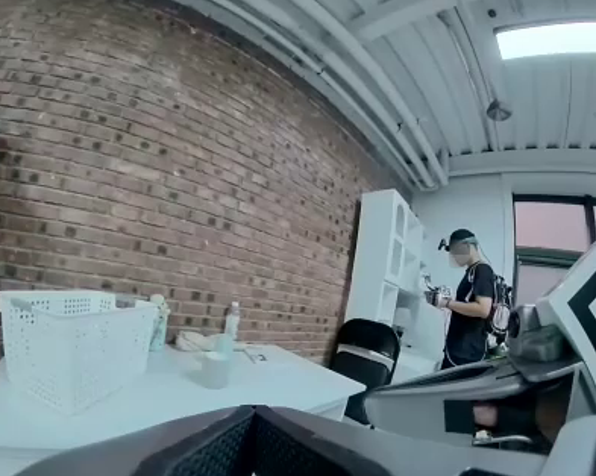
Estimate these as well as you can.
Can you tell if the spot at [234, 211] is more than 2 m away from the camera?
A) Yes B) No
B

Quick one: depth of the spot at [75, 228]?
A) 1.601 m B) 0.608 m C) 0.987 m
B

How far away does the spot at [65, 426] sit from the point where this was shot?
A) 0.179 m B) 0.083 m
A

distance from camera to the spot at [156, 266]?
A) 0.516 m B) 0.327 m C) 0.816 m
C

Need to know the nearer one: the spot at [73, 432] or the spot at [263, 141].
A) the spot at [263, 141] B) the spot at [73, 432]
B

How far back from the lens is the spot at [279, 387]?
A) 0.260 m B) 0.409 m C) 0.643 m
C

